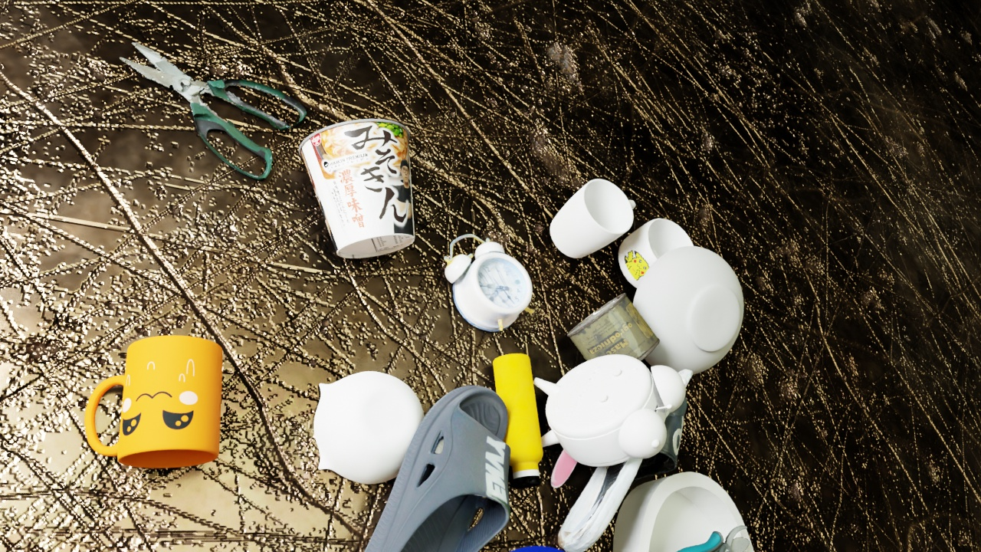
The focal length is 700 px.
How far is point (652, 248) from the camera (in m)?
0.957
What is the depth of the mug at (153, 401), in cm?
60.4
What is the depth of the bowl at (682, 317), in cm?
92.8
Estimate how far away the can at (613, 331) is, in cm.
87.5
